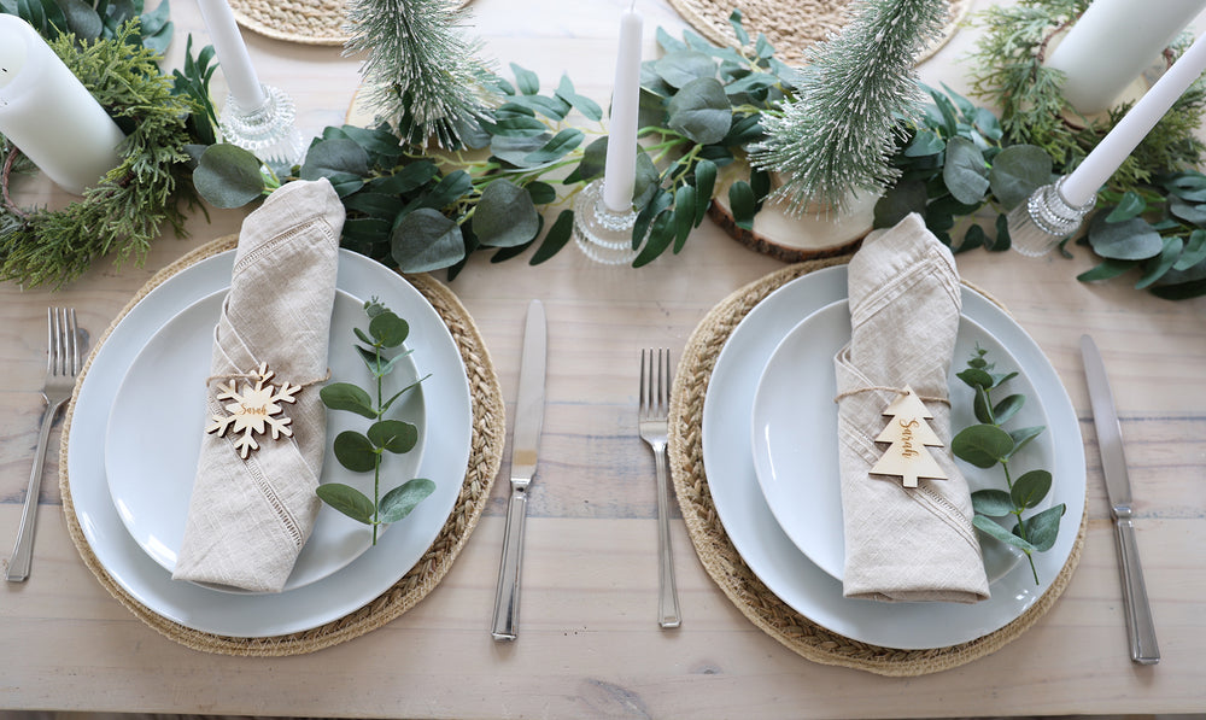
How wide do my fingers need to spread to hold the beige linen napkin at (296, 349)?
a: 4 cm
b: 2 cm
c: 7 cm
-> c
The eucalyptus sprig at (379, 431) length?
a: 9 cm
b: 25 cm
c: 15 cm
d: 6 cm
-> c
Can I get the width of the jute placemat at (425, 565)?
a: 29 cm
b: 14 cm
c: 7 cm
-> a
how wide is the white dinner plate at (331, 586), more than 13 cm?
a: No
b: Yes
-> b
